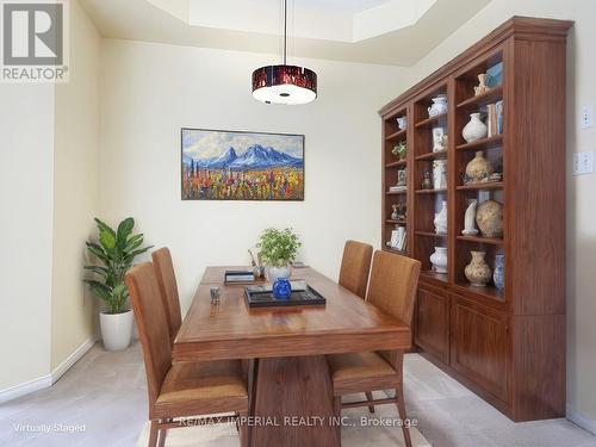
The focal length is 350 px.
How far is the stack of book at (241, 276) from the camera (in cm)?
255.7
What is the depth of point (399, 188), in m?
3.468
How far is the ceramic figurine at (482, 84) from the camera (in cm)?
235.7
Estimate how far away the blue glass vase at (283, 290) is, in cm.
186.6
